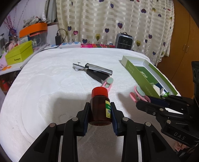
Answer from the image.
For the log: distance between the small white gadget at (78, 66) and the grey heater at (124, 41) (cm)? Just the number. 37.0
what depth is the red cap at (99, 92) at
In cm, please. Just the number. 11.4
Compute the depth of the grey heater at (124, 41) in camera coordinates. In cm, please. Just the number. 41.8
am i right that the point at (71, 122) is further from camera than the small white gadget at (78, 66)
Yes or no? no
